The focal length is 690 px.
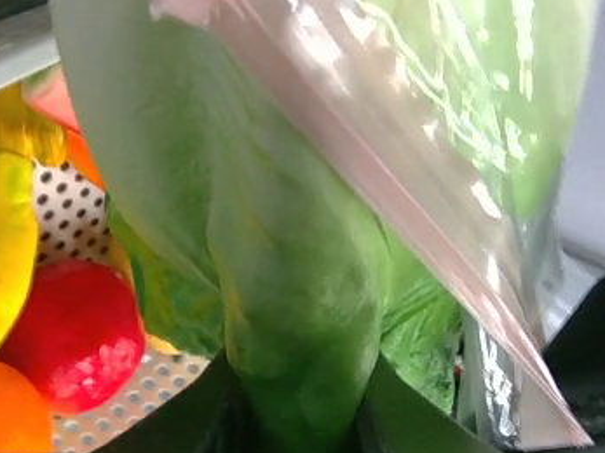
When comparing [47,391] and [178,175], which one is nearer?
[178,175]

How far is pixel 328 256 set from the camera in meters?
0.098

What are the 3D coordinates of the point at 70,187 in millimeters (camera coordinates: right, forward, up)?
(-121, 360, 20)

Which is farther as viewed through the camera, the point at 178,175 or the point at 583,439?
the point at 583,439

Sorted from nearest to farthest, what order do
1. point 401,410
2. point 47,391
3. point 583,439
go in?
point 401,410 → point 583,439 → point 47,391

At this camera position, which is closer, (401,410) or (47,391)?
(401,410)

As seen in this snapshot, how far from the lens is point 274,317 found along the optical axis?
101mm

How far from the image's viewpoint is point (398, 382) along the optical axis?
10.6 centimetres

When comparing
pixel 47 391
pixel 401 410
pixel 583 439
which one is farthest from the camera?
pixel 47 391

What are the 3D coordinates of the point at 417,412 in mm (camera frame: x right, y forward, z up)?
(16, 94, -26)

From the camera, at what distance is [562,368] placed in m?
0.171

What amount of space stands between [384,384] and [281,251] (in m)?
0.028

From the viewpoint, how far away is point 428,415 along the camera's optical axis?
0.305 feet

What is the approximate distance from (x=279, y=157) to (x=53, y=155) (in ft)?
0.691

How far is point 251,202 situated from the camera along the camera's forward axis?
9.8 cm

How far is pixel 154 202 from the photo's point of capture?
0.116 metres

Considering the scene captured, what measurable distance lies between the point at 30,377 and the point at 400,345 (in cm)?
23.1

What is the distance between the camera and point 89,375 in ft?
1.059

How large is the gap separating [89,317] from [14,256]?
0.054 meters

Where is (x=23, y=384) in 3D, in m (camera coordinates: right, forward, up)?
(-0.121, 0.293, -0.069)

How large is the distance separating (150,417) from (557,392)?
0.091m

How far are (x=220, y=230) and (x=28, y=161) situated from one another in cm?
20.9

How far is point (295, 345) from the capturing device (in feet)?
0.333
